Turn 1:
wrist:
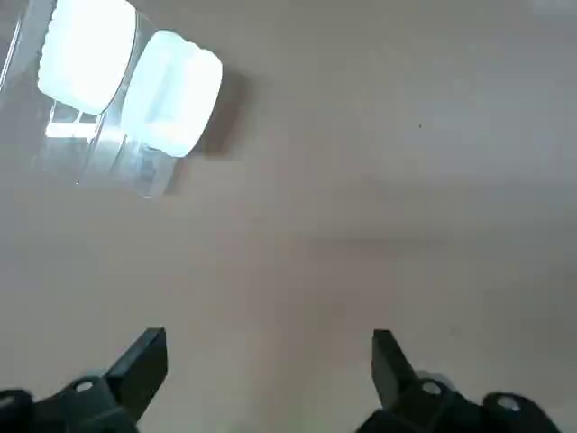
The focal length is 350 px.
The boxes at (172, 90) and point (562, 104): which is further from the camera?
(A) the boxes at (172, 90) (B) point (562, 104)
B
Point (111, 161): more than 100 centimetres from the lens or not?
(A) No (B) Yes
A
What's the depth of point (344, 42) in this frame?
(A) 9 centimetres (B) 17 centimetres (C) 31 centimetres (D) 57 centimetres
D
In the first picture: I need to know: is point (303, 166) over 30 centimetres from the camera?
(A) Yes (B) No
A
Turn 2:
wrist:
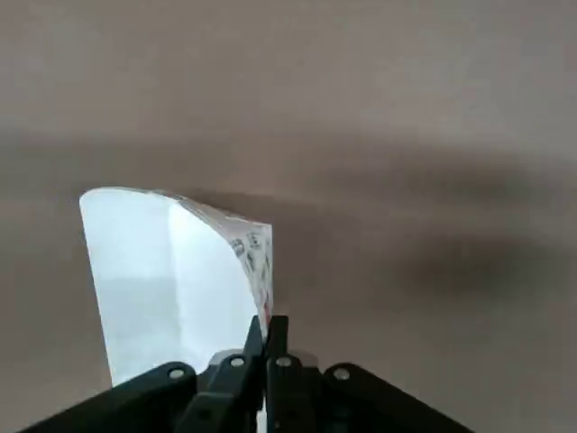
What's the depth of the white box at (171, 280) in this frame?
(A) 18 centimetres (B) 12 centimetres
A
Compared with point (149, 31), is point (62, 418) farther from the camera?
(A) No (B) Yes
A
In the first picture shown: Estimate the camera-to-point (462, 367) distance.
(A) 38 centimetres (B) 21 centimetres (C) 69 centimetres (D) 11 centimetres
C
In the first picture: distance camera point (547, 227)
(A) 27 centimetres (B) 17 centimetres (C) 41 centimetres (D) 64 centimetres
D
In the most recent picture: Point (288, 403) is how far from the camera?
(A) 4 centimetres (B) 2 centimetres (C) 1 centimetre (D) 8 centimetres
D
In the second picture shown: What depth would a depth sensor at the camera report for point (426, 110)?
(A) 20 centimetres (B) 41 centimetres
A
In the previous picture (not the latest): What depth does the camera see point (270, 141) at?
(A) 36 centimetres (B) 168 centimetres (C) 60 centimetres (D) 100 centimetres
C
